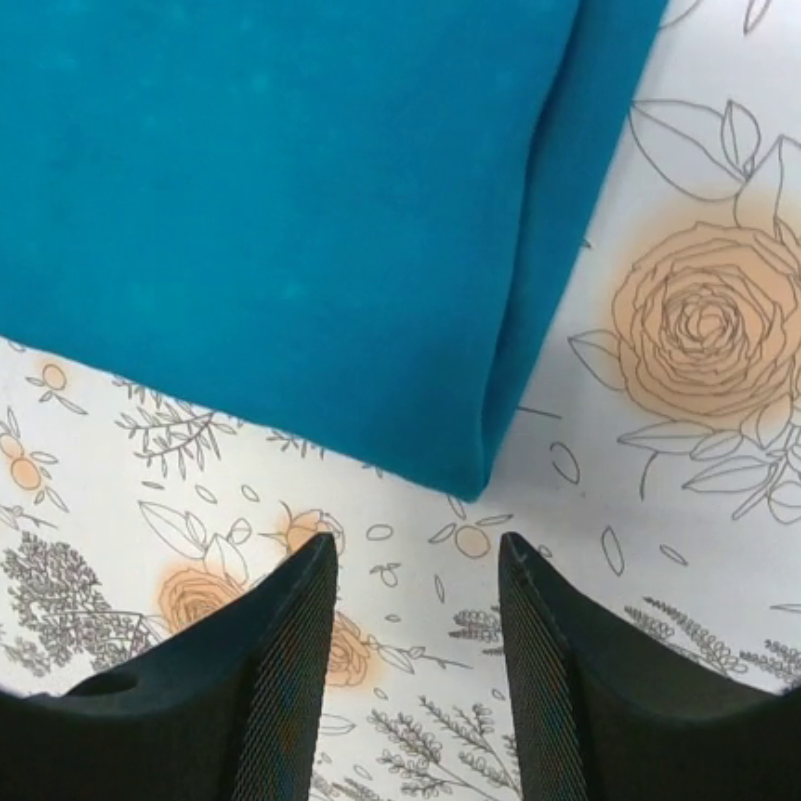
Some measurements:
How much more forward travel do the fingers need to be level with the blue cloth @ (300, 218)? Roughly is fine.
5 centimetres
side-to-side offset of the blue cloth from fingertips
Roughly is fine.
left: 2 centimetres
